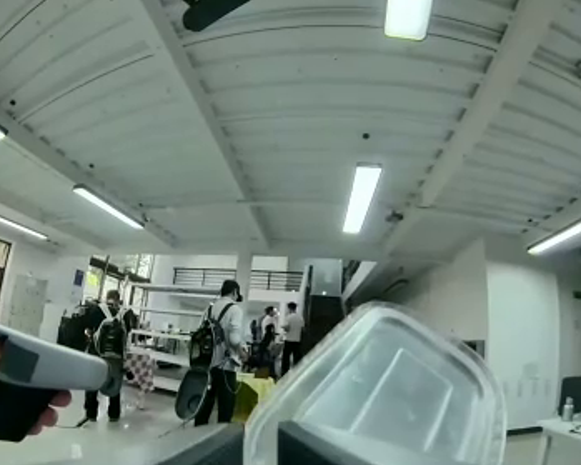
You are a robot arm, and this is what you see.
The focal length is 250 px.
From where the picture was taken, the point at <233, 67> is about 1.69m away.
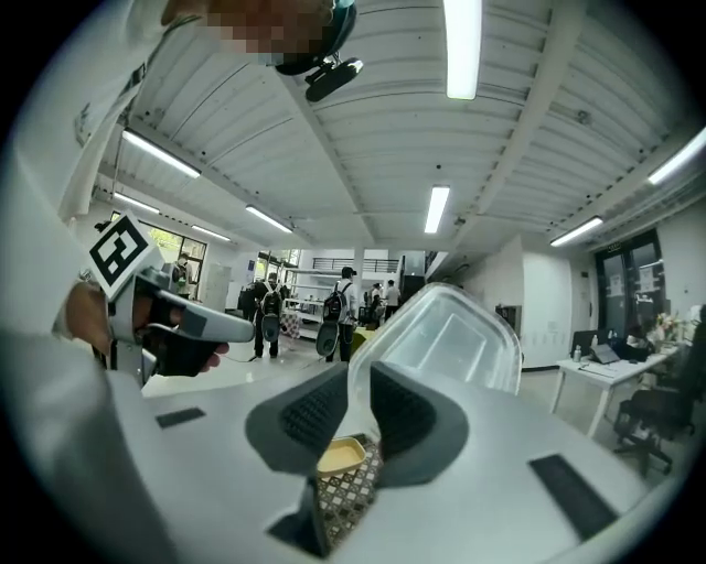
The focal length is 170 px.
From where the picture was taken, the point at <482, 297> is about 4.00m away.
